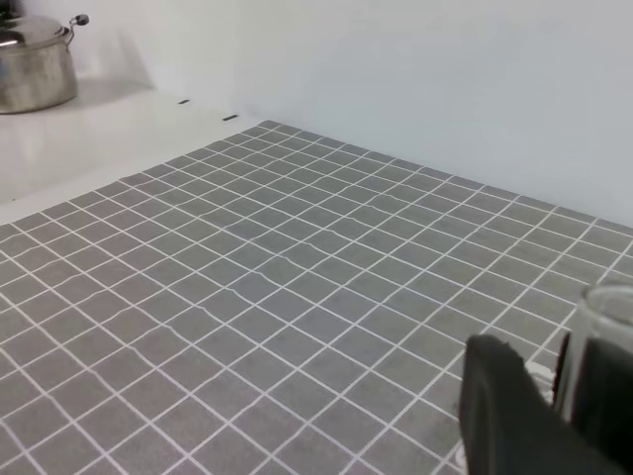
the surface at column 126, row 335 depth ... 0.552 m
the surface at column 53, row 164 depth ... 0.921 m
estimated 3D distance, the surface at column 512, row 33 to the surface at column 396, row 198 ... 0.229 m
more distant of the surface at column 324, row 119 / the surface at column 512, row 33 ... the surface at column 324, row 119
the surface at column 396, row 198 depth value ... 0.767 m
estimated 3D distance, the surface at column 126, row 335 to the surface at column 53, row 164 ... 0.477 m
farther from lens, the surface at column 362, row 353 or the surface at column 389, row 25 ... the surface at column 389, row 25
